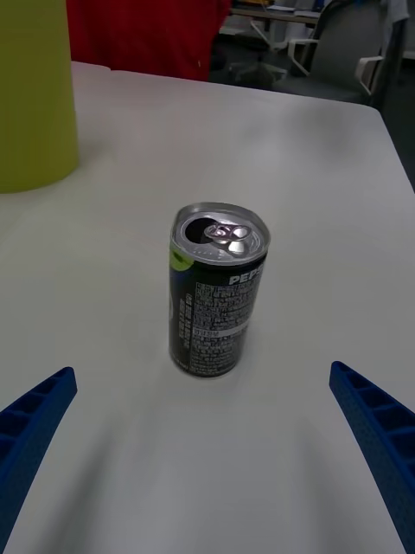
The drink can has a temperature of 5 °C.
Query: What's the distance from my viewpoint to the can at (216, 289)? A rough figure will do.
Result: Around 17 centimeters.
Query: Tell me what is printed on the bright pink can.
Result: The can is mostly black rather than bright pink, with pale printed text including part of the word "PEPSI".
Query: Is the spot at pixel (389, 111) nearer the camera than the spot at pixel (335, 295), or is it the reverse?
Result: That would be the spot at pixel (335, 295).
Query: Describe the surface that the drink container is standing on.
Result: A smooth white tabletop
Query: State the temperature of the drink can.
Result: 5 °C
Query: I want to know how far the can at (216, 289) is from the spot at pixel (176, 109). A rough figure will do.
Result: Close to 55 centimeters.
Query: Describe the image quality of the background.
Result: Slightly blurry and dim
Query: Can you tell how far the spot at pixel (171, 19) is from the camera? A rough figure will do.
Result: 79 centimeters, roughly.
